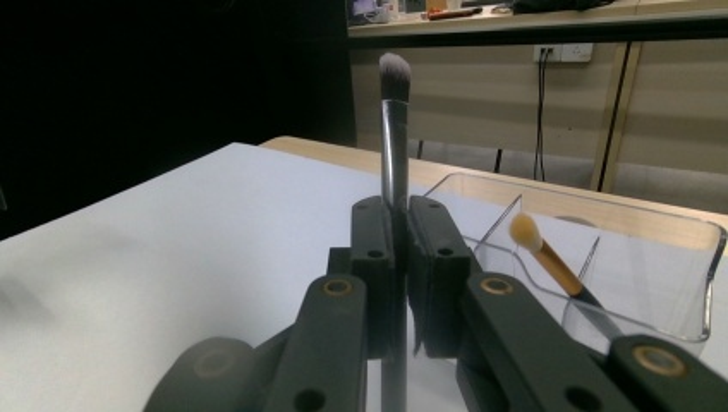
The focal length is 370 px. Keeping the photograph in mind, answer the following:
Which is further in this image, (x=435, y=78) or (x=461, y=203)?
(x=435, y=78)

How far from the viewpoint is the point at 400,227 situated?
0.296 feet

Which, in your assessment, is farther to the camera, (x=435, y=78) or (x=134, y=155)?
(x=435, y=78)

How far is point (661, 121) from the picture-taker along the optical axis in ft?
3.80

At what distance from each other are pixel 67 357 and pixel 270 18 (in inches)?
58.07

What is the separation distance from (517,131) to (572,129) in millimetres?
192

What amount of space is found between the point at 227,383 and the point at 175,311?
0.959 feet

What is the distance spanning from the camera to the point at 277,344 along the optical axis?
0.06 metres

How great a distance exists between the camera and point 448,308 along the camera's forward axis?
7.8 centimetres

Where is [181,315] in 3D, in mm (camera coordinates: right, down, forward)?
(-146, 88, 299)

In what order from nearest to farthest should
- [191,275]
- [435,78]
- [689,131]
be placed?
1. [191,275]
2. [689,131]
3. [435,78]

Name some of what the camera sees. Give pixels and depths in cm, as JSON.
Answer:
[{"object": "organizer", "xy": [653, 232], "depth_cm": 17.1}, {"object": "brush", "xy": [394, 146], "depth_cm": 8.5}]

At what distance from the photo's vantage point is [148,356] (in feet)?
0.87

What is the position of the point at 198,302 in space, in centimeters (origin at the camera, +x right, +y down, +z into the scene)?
(-13.7, 8.1, 30.8)

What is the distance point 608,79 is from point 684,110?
226 millimetres

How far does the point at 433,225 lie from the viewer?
3.42 inches

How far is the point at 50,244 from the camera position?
0.43 m

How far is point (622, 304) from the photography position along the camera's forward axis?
0.20 meters
